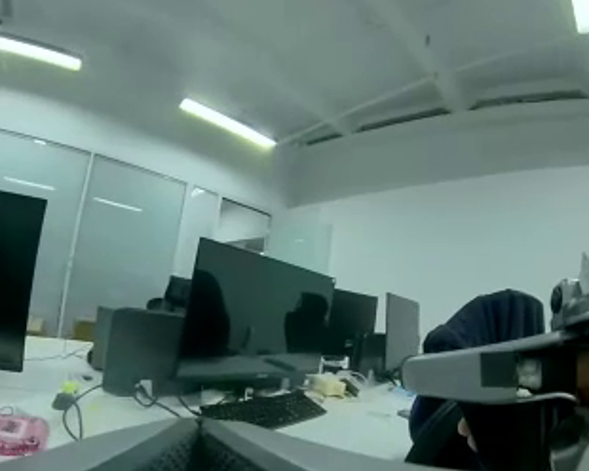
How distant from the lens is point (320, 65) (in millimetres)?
3320

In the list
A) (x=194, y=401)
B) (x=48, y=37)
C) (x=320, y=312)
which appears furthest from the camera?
(x=48, y=37)

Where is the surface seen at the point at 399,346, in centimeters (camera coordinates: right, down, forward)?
(58.7, 57.2, 152.4)

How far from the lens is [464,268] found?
3042 mm

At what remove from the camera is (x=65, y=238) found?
2448mm

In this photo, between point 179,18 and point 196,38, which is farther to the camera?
point 196,38

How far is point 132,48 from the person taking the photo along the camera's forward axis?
288.2cm

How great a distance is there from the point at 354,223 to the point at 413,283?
115.5cm

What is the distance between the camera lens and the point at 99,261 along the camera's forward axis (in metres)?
2.697

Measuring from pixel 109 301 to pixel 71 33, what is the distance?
10.643ft

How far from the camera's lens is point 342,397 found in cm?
111.0

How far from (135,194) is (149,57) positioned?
176.7cm

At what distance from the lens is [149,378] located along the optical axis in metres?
0.667

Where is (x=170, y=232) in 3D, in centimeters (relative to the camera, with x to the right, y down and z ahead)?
(-153.1, -6.4, 339.0)

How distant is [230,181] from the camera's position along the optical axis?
421.5 cm

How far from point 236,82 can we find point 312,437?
3.987m

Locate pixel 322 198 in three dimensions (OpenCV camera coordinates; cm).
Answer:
(42.2, -56.2, 458.1)

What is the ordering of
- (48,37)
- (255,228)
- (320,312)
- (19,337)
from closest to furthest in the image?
1. (19,337)
2. (320,312)
3. (48,37)
4. (255,228)

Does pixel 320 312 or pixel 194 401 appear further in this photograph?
pixel 320 312

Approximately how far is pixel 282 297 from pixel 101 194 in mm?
2935

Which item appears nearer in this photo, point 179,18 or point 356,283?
point 179,18

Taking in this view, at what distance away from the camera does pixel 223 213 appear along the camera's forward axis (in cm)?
414.8

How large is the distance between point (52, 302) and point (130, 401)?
265.2cm
